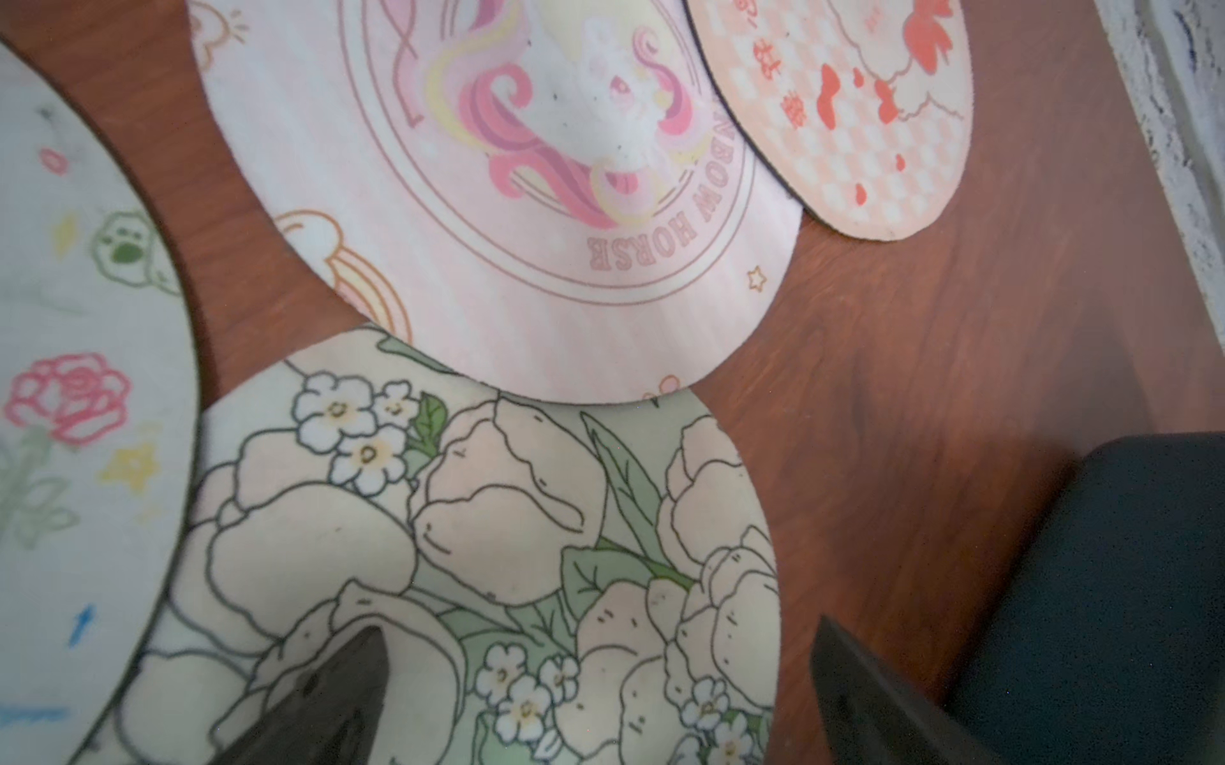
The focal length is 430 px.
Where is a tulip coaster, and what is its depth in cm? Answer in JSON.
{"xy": [546, 543], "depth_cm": 11.0}
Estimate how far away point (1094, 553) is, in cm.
17.6
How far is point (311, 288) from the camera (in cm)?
9.2
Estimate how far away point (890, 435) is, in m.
0.17
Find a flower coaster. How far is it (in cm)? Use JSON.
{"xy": [99, 402], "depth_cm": 7.7}
